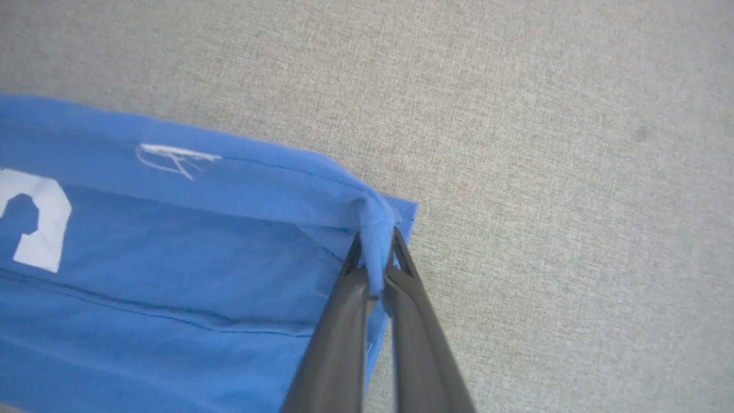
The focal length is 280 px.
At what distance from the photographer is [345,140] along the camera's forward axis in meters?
0.150

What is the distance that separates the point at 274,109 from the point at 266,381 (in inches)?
5.32

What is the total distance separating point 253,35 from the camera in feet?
0.505

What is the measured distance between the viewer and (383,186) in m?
0.148

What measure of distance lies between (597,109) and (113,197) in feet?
0.877

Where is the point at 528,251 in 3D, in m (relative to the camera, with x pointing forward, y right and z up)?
(0.151, 0.087, -0.025)

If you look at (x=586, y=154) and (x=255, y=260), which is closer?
(x=255, y=260)

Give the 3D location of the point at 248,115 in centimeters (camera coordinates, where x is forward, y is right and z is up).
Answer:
(14.9, -6.3, 4.7)

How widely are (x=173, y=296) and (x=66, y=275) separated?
5.8cm

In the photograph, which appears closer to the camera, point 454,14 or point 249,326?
point 249,326

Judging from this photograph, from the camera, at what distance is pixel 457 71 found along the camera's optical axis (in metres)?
0.157

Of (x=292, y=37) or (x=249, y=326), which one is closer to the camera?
(x=249, y=326)

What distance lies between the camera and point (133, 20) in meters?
0.152

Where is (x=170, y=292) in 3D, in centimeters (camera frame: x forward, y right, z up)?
(13.5, -9.6, -4.3)

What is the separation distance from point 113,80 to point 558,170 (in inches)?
9.82

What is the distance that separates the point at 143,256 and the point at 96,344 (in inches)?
1.83

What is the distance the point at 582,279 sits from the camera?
15.2cm

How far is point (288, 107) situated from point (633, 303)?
8.67 inches

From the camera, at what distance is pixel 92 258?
0.135 metres

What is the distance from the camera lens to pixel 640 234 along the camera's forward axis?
0.157 m

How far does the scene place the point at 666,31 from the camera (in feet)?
0.573
